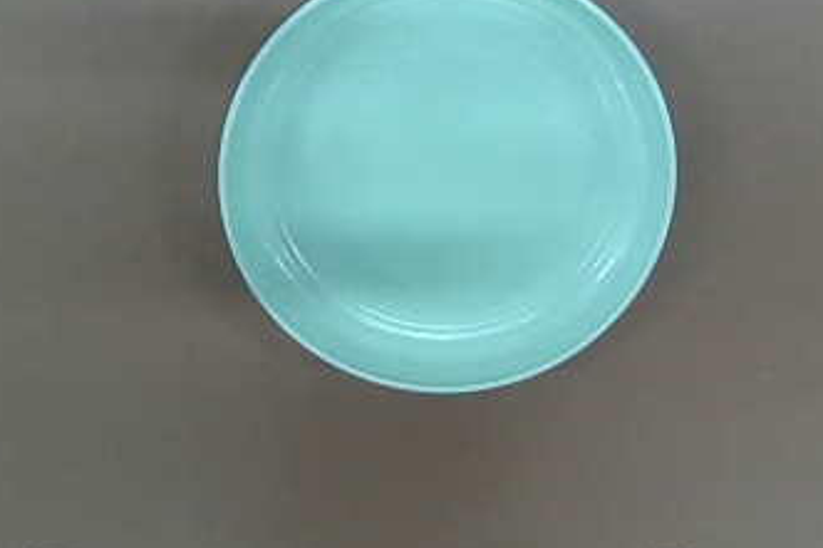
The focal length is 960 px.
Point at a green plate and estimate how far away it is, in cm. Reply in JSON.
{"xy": [449, 154], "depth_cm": 43.3}
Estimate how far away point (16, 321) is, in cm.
45.7
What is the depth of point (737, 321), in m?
0.47
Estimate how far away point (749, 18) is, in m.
0.42
